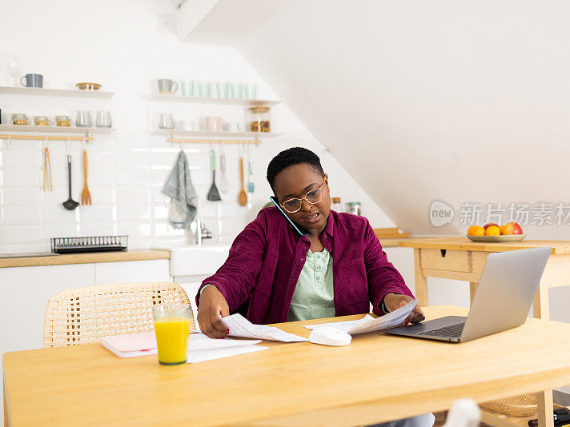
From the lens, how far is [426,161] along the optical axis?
3380mm

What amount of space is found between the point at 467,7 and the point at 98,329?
1858 millimetres

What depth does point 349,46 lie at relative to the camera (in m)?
3.07

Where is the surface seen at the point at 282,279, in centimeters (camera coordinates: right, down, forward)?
(-1, 20, 176)

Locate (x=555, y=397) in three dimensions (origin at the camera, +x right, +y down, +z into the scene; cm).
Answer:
(145, 98, 313)

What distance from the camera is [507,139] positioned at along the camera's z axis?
2783 millimetres

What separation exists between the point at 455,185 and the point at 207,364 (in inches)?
102

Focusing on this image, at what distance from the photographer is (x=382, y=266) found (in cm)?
177

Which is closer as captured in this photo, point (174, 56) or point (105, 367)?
point (105, 367)

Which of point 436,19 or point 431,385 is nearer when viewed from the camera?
point 431,385

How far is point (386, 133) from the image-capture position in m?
3.45

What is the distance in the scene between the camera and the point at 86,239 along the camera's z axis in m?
3.46

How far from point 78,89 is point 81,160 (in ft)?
1.36

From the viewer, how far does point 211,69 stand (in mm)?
3879

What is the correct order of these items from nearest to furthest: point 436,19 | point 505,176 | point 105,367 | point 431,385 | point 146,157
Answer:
1. point 431,385
2. point 105,367
3. point 436,19
4. point 505,176
5. point 146,157

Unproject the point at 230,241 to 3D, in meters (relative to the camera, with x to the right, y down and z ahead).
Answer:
(-0.36, 0.18, 3.85)

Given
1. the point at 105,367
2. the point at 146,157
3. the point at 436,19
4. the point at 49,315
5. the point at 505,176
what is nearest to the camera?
the point at 105,367

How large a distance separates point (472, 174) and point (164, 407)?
268cm

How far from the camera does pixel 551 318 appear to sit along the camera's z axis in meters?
3.28

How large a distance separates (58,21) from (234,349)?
9.83 ft

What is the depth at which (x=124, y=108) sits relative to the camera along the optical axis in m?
3.64

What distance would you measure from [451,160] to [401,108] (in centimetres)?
40

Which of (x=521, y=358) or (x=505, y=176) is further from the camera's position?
(x=505, y=176)
